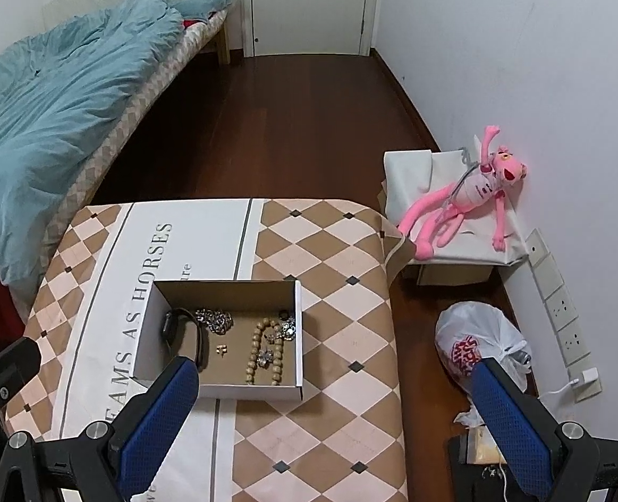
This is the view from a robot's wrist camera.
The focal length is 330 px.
> Give the 3D distance separating pixel (239, 461) and pixel (211, 219).
35.5 centimetres
> What's the range from the camera to pixel (505, 350)?
62.9 centimetres
> depth from camera for pixel (76, 207)
58.9 centimetres
> Which one's further back, pixel (239, 461) or pixel (184, 246)?
pixel (184, 246)
> please estimate depth for pixel (86, 251)
46.8 centimetres
> the depth at pixel (211, 219)?
50.6 centimetres
> How far from the camera would you say pixel (597, 160) is?
44.9 centimetres
